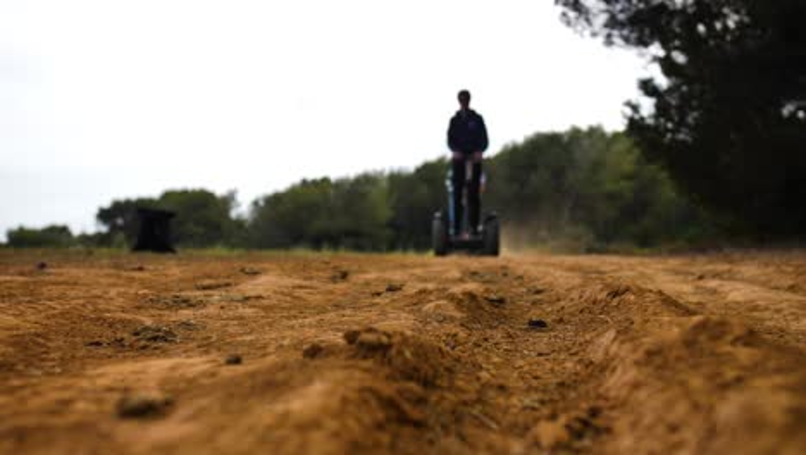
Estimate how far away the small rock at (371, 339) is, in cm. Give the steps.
Edge pixels: (354, 343), (392, 342)
Real span ≈ 13.0 cm
Span in pixels = √((392 - 354)² + (343 - 342)²) = 38 px
Focal length ≈ 580 px
Distance from the camera = focal length × real span / span in pixels = 580 × 13.0 / 38 = 198.4 cm
